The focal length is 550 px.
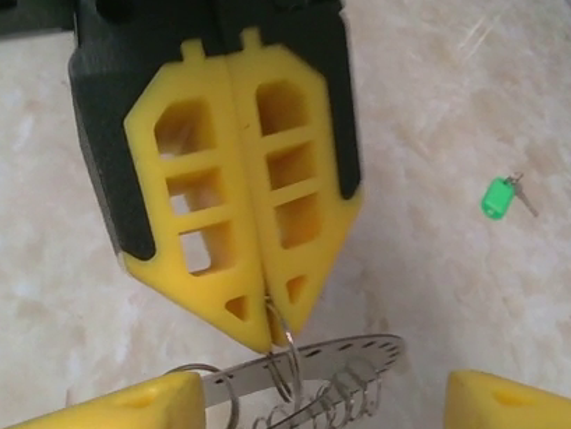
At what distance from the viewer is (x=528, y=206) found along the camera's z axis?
0.479 metres

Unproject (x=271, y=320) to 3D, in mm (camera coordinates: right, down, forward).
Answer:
(-3, 22, 117)

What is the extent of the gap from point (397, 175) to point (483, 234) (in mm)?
86

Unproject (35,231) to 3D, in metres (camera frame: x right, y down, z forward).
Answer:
(-0.144, 0.009, 0.328)

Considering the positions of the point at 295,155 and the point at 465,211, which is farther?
the point at 465,211

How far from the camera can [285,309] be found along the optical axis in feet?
0.380

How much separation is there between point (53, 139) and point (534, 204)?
397 millimetres

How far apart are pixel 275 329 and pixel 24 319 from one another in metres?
0.232

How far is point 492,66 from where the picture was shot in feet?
1.889

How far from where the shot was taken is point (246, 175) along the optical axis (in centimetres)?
10.6

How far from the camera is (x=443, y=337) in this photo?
1.254 feet

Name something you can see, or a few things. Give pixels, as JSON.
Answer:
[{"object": "keyring", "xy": [337, 357]}]

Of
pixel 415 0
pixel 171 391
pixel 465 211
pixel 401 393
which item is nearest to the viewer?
pixel 171 391

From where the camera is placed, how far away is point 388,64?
0.515m

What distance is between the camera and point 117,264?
0.333 m

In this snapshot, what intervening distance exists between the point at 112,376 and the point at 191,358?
4.3 centimetres

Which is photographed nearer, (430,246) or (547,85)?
(430,246)

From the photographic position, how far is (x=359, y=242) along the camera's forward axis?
40.0 cm
